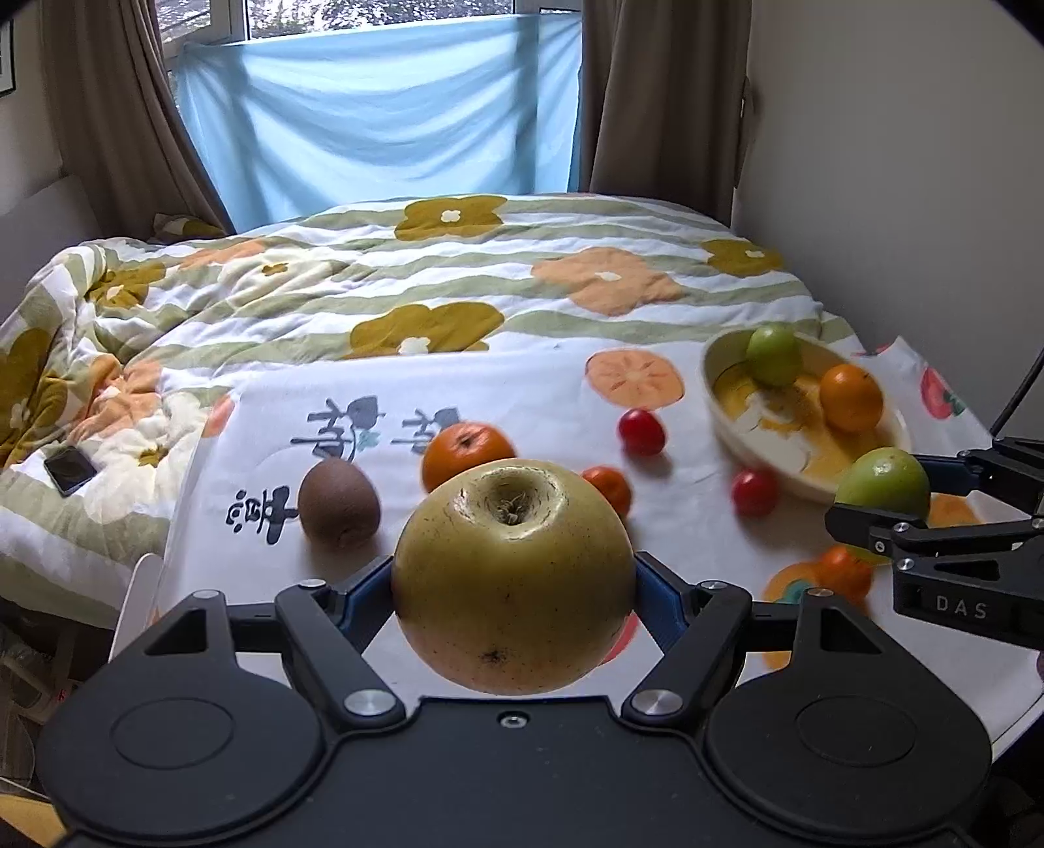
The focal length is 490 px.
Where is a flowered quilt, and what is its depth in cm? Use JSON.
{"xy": [128, 340], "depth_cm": 75.8}
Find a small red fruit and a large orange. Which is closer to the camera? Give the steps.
Small red fruit: at (643, 437), depth ≈ 32.3 cm
Large orange: at (465, 445), depth ≈ 27.7 cm
Depths: 27.7 < 32.3
Closer to the camera: large orange
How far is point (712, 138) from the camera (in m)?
1.22
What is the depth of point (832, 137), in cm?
81.8
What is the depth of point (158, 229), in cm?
119.9
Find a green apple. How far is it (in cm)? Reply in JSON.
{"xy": [774, 348], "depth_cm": 35.9}
